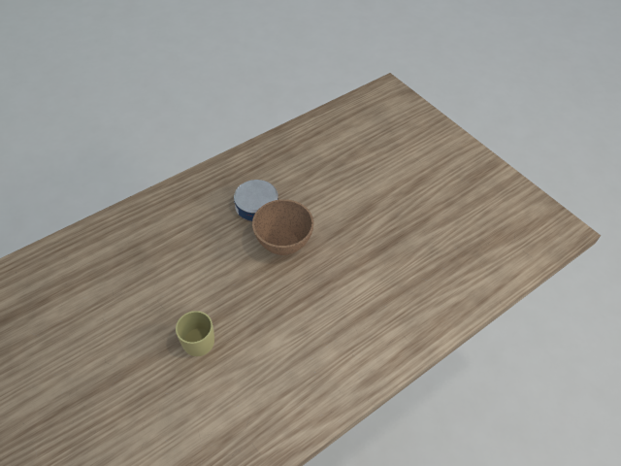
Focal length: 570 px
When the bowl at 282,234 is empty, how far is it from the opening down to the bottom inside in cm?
6 cm

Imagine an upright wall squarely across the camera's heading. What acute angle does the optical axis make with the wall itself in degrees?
37 degrees

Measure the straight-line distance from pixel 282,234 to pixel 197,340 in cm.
26 cm

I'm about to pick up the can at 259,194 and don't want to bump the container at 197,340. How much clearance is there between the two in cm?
24 cm

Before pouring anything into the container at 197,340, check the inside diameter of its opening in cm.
5 cm

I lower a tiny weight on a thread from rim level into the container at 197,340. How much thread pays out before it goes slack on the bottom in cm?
5 cm

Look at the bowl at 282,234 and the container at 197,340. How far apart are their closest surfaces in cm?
16 cm

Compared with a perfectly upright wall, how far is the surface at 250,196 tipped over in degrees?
90 degrees

